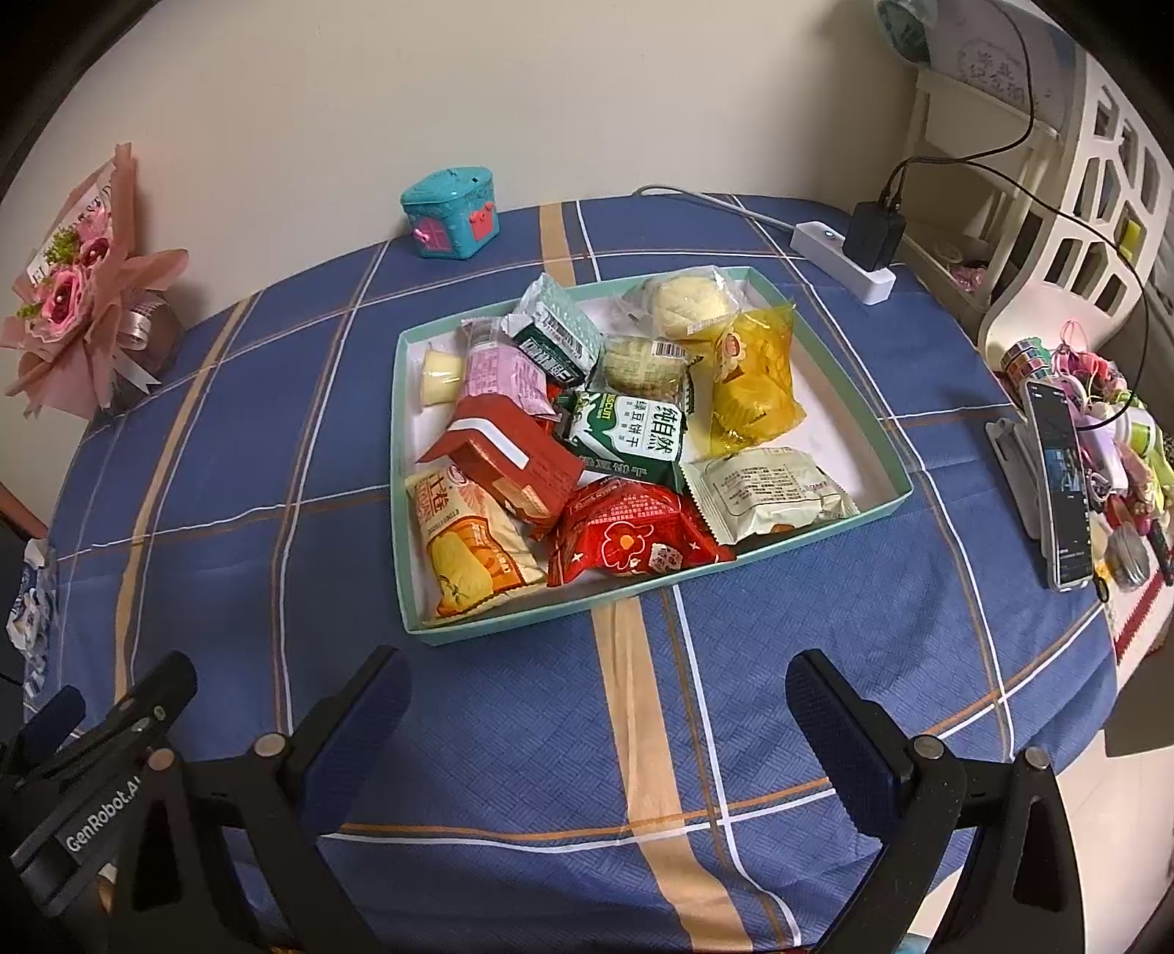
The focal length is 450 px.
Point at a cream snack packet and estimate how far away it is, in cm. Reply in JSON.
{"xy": [760, 488], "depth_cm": 22.3}
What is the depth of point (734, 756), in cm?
18.9
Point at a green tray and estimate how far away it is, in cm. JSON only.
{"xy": [483, 627], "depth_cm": 20.3}
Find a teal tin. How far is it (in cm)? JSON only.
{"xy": [450, 210], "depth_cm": 34.2}
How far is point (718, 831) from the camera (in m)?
0.171
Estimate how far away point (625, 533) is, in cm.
20.3
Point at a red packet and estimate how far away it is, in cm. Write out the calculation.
Location: (495, 442)
Edge pixels: (451, 422), (570, 496)
Size in the image = sqrt((570 - 451)^2 + (496 - 422)^2) = 140 px
True size: about 7.1 cm
Distance from the camera = focal length * true size / size in the image = 450 * 7.1 / 140 = 22.8 cm
